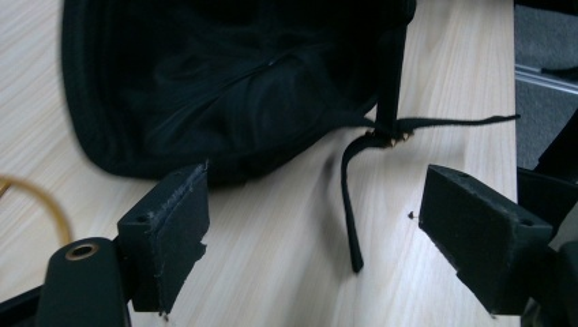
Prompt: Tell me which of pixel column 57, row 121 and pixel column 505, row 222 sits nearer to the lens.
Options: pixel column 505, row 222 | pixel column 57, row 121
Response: pixel column 505, row 222

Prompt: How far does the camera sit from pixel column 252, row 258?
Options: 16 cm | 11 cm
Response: 16 cm

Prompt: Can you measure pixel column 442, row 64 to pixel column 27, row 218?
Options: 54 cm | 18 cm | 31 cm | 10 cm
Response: 31 cm

